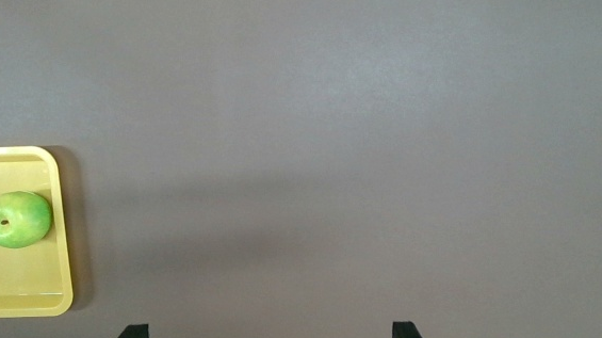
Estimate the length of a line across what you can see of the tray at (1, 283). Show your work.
Physical size ≈ 26.1 cm
Edge pixels: (9, 147), (14, 316)
Size in pixels = sqrt((14 - 9)^2 + (316 - 147)^2) = 169 px
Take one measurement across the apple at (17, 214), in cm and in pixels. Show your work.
Physical size ≈ 8.0 cm
Edge pixels: (17, 191), (17, 247)
Size in pixels = 247 - 191 = 56 px
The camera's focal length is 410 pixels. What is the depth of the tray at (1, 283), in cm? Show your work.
Depth = focal length * physical size / size in pixels = 410 * 26.1 / 169 = 63.3 cm
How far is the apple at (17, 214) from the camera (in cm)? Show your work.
Depth = focal length * physical size / size in pixels = 410 * 8.0 / 56 = 58.6 cm
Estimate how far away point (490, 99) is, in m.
0.59
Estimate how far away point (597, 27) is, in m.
0.57
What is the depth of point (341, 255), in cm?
63.3
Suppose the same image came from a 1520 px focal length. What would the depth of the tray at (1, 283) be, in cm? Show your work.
Depth = focal length * physical size / size in pixels = 1520 * 26.1 / 169 = 234.7 cm
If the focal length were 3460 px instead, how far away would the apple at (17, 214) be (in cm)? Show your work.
Depth = focal length * physical size / size in pixels = 3460 * 8.0 / 56 = 494.3 cm
